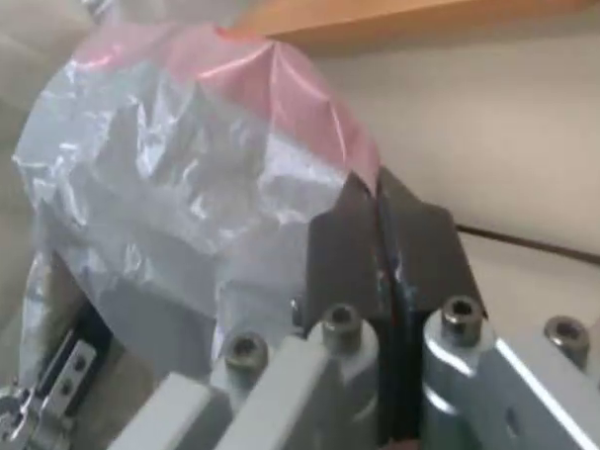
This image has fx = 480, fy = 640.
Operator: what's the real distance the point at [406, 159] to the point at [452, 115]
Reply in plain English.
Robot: Looks like 6.8 centimeters.
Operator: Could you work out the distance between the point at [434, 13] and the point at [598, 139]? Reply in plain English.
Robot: About 11.5 centimeters, straight-line.
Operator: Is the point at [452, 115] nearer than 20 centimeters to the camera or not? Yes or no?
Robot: no
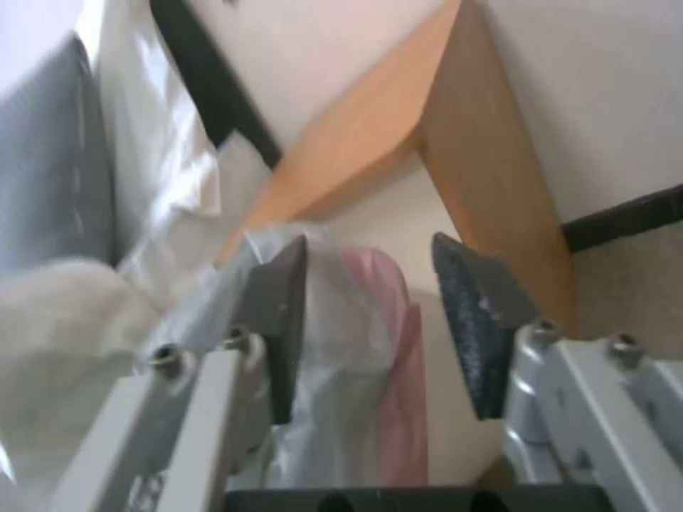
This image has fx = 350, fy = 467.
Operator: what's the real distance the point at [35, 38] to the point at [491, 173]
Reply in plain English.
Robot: Looks like 117.0 centimeters.
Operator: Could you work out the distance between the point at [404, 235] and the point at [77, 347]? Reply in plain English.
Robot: About 39.2 centimeters, straight-line.
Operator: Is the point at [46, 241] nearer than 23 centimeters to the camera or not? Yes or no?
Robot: no
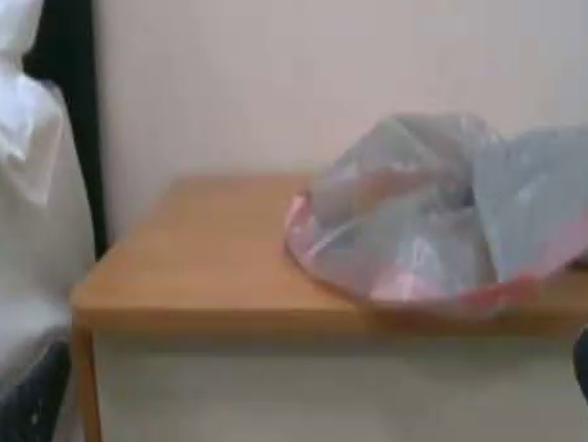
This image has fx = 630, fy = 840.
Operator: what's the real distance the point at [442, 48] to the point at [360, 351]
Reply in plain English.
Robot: Looks like 36.9 centimeters.
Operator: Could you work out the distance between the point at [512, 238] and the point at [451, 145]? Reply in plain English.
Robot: About 12.1 centimeters, straight-line.
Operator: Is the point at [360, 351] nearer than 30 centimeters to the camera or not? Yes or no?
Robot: no
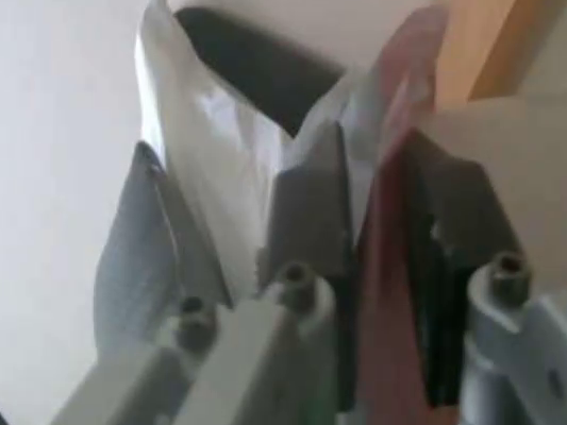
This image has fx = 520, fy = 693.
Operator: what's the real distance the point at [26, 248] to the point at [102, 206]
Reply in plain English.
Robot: Looks like 48.6 centimeters.
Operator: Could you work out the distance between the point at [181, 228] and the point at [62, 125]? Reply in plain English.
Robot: About 72.7 centimeters, straight-line.
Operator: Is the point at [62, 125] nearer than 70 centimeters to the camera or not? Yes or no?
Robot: no
